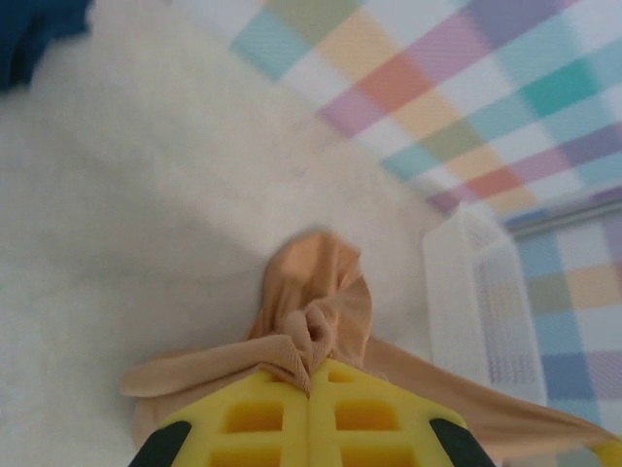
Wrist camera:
Question: Compare the depth of the point at (x=72, y=89) and the point at (x=464, y=154); which is closer to the camera?
Answer: point at (x=72, y=89)

Question: I'd like the distance from the camera to the point at (x=170, y=224). Use m. Leave out the unit.
Answer: 0.394

Question: I want to know how far the point at (x=71, y=266) is from the point at (x=72, y=89). Use m. Leave out the unit.
Answer: 0.174

